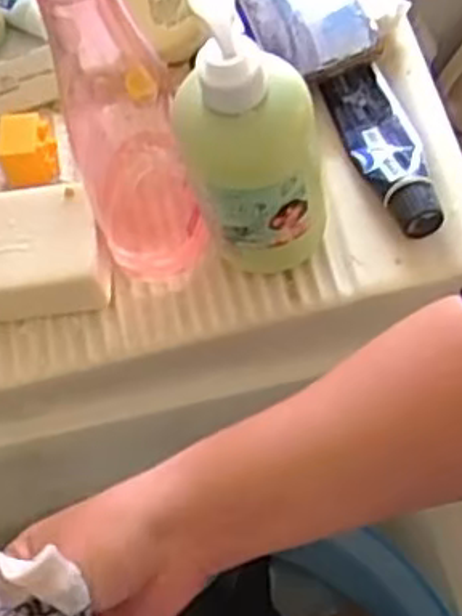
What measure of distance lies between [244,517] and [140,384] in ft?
0.559

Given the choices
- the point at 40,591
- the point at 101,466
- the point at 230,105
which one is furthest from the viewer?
the point at 101,466

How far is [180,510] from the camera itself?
1.301ft

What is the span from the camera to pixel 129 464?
625 mm

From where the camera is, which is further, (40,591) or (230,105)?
(230,105)

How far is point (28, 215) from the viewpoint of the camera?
543mm

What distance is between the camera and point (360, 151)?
56.5cm

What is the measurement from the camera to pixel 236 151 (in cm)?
44.6

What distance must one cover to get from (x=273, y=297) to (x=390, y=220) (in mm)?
84

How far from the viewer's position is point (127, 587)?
0.397m

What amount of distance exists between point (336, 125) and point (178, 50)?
0.412 feet

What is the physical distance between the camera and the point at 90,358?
1.745ft

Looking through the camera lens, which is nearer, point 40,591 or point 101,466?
point 40,591

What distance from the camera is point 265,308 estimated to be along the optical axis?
1.755ft

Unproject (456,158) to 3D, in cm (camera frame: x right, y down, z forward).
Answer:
(13.7, -9.1, 55.7)

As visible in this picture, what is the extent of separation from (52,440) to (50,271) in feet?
0.381

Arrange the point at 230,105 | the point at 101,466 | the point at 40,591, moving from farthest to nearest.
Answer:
1. the point at 101,466
2. the point at 230,105
3. the point at 40,591

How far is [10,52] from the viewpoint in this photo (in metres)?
0.636

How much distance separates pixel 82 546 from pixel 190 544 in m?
0.046

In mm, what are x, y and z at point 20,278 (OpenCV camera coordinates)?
(-116, -16, 522)

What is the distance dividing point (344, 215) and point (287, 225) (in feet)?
0.255

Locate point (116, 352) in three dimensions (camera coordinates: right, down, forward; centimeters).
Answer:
(-6.5, 2.5, 53.2)
